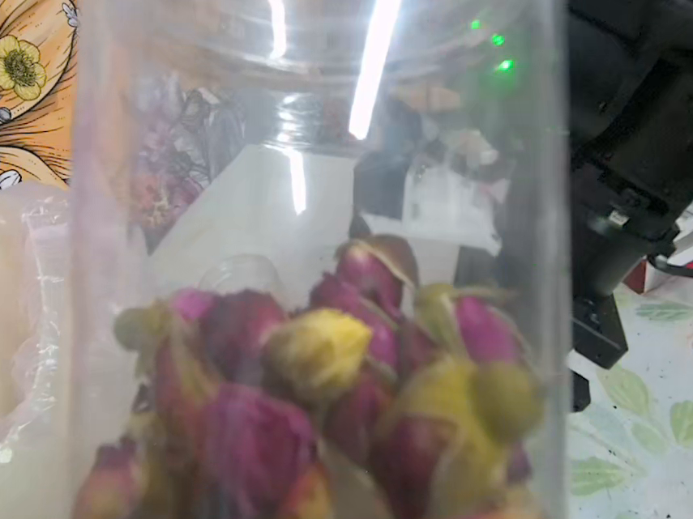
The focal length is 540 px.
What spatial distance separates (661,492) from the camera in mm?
401

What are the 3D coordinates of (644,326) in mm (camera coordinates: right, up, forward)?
(256, -52, 501)

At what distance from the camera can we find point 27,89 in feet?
1.87

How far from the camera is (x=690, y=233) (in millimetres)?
518

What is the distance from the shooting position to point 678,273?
512 mm

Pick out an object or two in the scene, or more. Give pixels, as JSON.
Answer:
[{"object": "dried buds", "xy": [303, 453]}]

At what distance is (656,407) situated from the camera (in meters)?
0.45

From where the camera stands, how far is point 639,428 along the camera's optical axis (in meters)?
0.43

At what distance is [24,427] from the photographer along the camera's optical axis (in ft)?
0.56

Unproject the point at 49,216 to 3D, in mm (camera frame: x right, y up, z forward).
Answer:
(-150, 21, 264)

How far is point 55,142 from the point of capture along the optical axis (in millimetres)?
611
